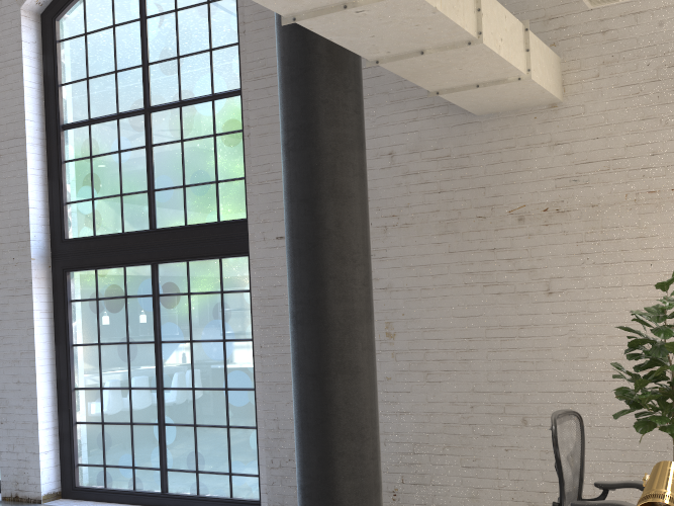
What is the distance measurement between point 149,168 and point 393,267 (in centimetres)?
273

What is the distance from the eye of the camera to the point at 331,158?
538 centimetres

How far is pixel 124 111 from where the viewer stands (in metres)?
8.32

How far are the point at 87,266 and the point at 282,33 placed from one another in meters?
3.80

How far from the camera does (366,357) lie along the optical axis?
5386 mm

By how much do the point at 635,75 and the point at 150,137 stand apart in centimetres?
423

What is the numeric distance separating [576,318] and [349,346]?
1684 millimetres

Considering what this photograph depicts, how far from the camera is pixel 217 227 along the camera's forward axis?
7721 mm

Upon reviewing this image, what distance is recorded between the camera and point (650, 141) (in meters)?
5.88

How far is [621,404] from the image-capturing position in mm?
5890

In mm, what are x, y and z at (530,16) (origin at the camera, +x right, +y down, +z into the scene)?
(1305, -1598, 6275)

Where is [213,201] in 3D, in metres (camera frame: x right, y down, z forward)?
(-1.08, -0.45, 7.82)

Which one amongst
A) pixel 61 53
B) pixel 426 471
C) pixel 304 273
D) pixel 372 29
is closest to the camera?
pixel 372 29

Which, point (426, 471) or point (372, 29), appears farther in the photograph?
point (426, 471)

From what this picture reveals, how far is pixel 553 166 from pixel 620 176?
44 centimetres

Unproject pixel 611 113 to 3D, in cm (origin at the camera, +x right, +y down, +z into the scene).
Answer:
(178, -90, 600)

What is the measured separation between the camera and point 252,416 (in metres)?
7.57

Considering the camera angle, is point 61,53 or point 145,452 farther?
point 61,53

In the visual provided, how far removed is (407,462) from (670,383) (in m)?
3.14

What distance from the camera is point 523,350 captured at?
620cm

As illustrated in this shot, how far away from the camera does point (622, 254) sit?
5931 millimetres

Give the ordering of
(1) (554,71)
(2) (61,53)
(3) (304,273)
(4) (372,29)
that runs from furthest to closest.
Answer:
1. (2) (61,53)
2. (1) (554,71)
3. (3) (304,273)
4. (4) (372,29)
